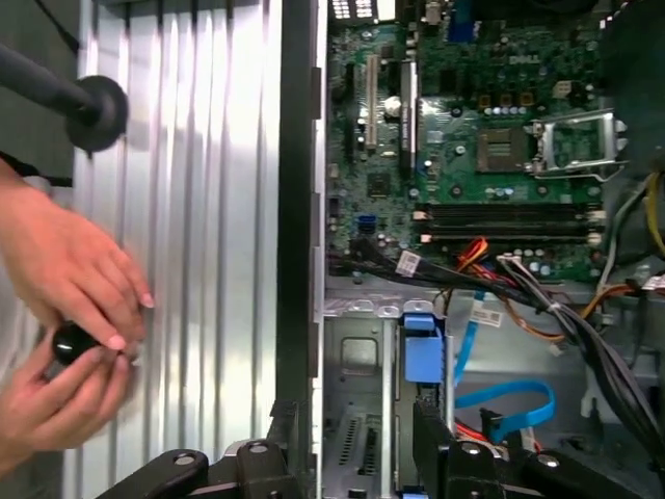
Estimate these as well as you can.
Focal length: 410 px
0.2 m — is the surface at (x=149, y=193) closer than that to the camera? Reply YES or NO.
NO.

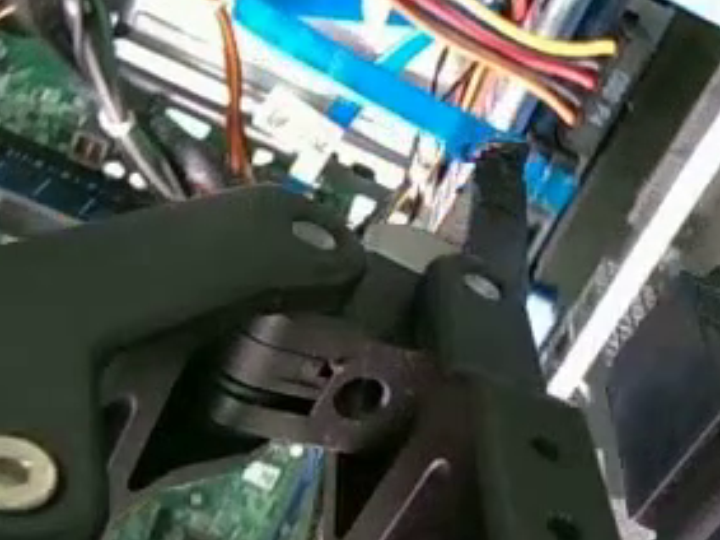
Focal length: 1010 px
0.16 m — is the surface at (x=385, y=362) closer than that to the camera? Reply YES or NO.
YES.

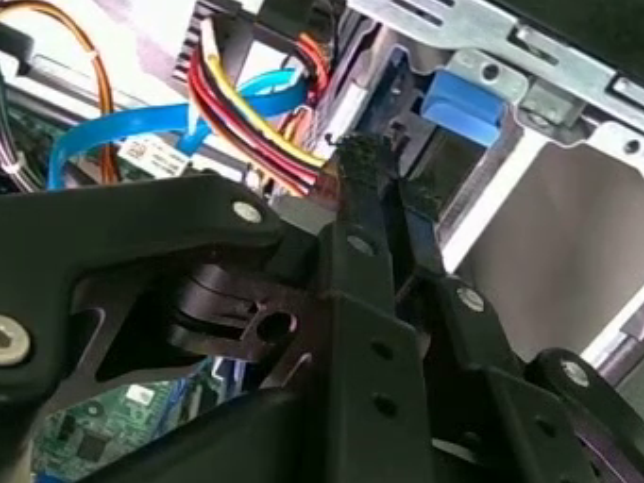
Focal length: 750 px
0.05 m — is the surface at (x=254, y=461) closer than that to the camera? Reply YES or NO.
NO.

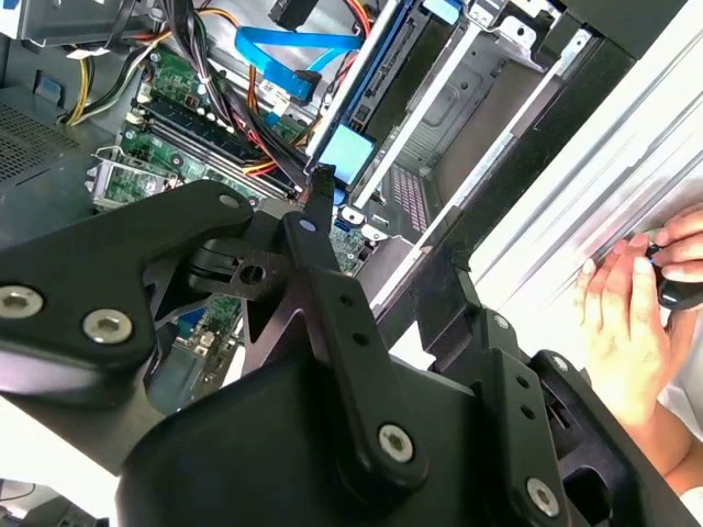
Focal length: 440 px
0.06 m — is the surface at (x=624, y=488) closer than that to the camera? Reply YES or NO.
NO.

